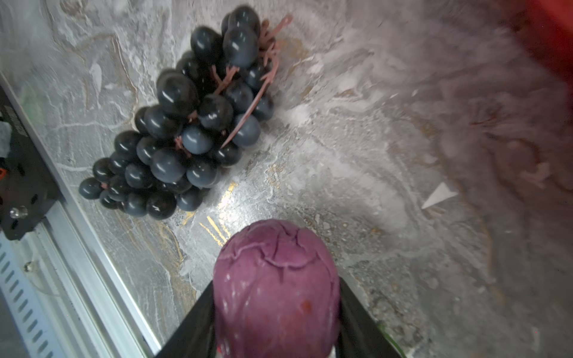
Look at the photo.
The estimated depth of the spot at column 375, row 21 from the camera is 13.5 centimetres.
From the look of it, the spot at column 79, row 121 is 19.5 centimetres from the camera.
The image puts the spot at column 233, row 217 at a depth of 15.2 centimetres.
